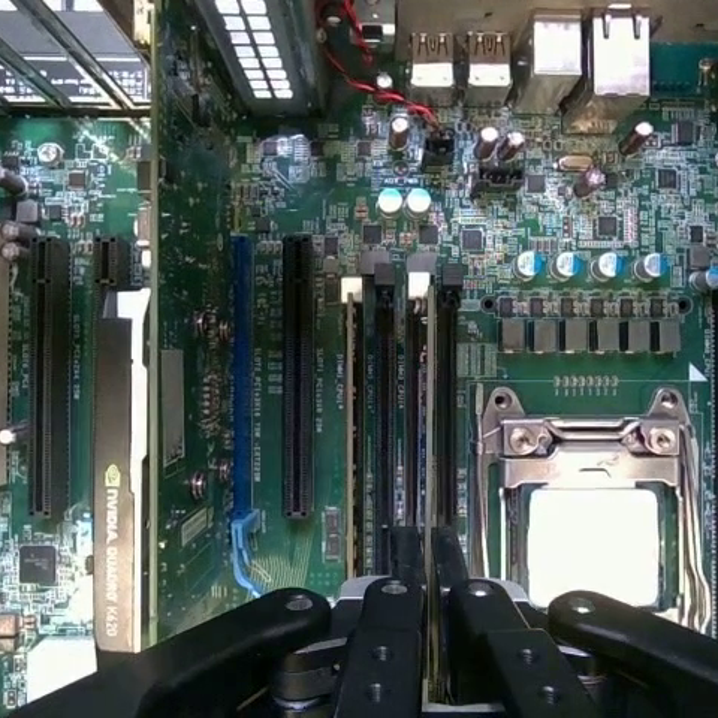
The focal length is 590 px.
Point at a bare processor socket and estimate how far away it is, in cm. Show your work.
Location: (594, 518)
Edge pixels: (500, 508), (699, 508)
Span in pixels = 699 - 500 = 199 px
Real span ~ 6.7 cm
Depth = focal length * real span / span in pixels = 590 * 6.7 / 199 = 19.9 cm
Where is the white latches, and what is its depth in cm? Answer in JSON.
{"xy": [352, 289], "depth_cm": 17.7}
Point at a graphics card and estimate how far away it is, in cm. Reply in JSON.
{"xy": [123, 465], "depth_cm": 12.6}
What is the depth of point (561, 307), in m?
0.197
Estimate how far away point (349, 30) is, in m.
0.173
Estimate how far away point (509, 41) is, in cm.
18.1
